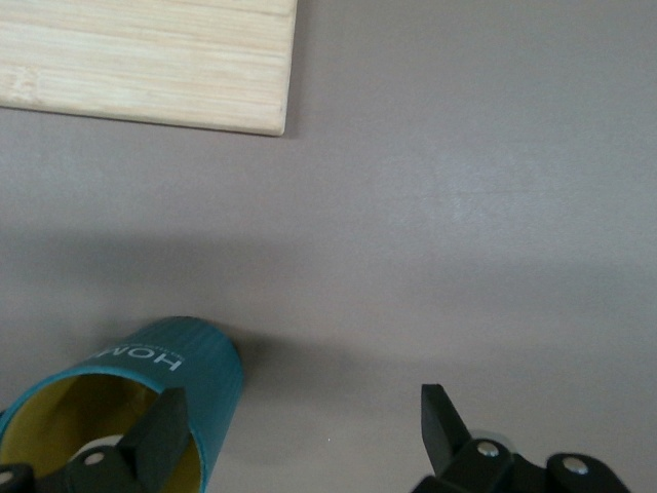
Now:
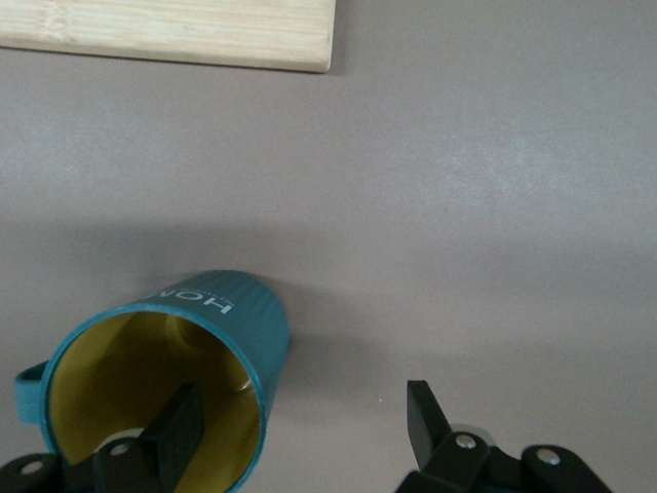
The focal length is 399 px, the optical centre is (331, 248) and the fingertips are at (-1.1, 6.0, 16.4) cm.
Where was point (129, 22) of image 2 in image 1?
[96, 87]
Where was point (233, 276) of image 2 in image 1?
[189, 325]
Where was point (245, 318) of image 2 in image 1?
[195, 372]
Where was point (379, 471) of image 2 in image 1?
out of view
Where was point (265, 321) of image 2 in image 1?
[215, 372]
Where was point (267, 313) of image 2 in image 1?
[218, 363]
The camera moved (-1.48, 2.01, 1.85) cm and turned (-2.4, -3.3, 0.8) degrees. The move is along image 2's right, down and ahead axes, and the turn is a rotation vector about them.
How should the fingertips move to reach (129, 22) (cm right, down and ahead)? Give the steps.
In image 1: (96, 87)
Lens distortion: small
Without the rotation = (96, 87) rotated by (2.4, 3.3, -0.8) degrees = (120, 76)
Parallax in y = 76 - 22 = 54 px
Pixels from centre = 76 - 248 = -172 px
Depth = (focal length · move down - pixels from centre · move ahead) / parallax = (399 · 2.01 - (-172) · 1.85) / 54 = (801.99 - (-318.2)) / 54 = 1120.19 / 54 = 20.7 cm
Right of the camera ≈ -10.6 cm
Down from the camera ≈ -11.9 cm
Offset = (right, down, depth) - fingertips = (-10.6, -11.9, 20.7) - (-1.1, 6.0, 16.4) = (-9.5, -17.9, 4.3) cm
Is that point where the fingertips would close? no
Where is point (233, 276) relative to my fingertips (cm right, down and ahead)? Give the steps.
In image 1: (189, 325)
Lens distortion: small
Without the rotation = (189, 325) rotated by (2.4, 3.3, -0.8) degrees = (216, 308)
Parallax in y = 308 - 276 = 32 px
Pixels from centre = 308 - 248 = 60 px
Depth = (focal length · move down - pixels from centre · move ahead) / parallax = (399 · 2.01 - 60 · 1.85) / 32 = (801.99 - 111) / 32 = 690.99 / 32 = 21.6 cm
Right of the camera = (x - centre x) · depth / focal length = (233 - 331) · 21.6 / 399 = -5.3 cm
Down from the camera = (y - centre y) · depth / focal length = (276 - 248) · 21.6 / 399 = 1.5 cm
Offset = (right, down, depth) - fingertips = (-5.3, 1.5, 21.6) - (-1.1, 6.0, 16.4) = (-4.2, -4.5, 5.2) cm
Is that point where the fingertips would close? no
